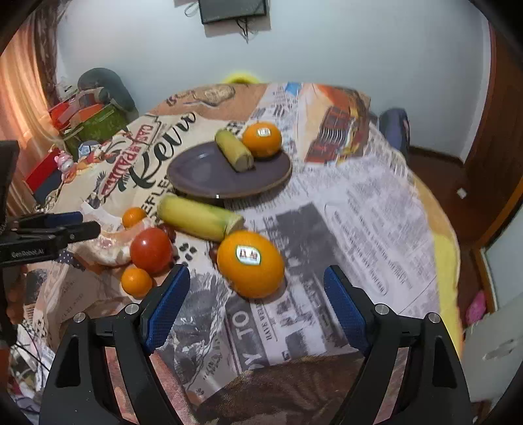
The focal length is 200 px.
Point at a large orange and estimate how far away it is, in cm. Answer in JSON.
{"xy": [249, 262], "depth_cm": 14.7}
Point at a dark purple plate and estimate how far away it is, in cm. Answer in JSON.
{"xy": [200, 171], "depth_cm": 31.0}
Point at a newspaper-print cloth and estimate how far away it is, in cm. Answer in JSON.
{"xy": [277, 359], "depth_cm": 13.9}
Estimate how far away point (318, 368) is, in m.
0.129
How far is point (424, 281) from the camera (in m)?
0.160
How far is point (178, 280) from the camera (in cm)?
9.1
